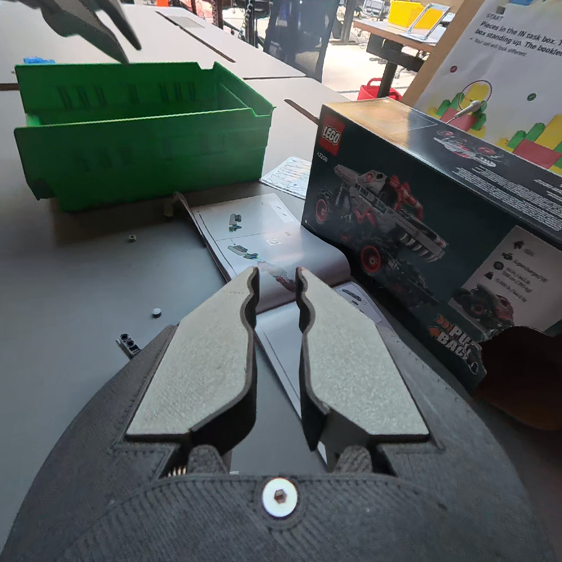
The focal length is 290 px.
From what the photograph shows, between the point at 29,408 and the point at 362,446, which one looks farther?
the point at 29,408

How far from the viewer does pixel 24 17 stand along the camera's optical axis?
0.98m

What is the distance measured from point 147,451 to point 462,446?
6.6 cm

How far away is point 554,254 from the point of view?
172 millimetres

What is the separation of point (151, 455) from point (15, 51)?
3.625ft

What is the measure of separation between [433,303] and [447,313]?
0.01 metres

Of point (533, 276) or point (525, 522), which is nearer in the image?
point (525, 522)

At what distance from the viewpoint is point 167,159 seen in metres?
0.37

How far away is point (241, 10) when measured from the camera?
176.62 inches

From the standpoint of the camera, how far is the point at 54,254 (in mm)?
313

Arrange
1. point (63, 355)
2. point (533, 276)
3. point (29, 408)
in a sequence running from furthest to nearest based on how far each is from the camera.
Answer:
1. point (63, 355)
2. point (29, 408)
3. point (533, 276)

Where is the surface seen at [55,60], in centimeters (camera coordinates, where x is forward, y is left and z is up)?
(73.9, 55.0, 53.3)

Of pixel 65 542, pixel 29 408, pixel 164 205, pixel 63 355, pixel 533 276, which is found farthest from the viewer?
pixel 164 205

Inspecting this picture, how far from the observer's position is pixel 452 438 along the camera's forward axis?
0.202ft

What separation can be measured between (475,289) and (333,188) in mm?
167

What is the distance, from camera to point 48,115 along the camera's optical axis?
43.2cm

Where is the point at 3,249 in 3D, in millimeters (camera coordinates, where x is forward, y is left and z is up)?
(312, 298, 33)

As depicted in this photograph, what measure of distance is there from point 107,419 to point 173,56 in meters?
1.11

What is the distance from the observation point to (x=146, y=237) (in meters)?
0.35

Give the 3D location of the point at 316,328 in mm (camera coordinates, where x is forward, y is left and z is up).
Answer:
(95, -12, -16)

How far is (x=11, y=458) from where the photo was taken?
0.18 metres

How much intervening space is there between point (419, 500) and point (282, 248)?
29.6cm

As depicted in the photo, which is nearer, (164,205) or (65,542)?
(65,542)
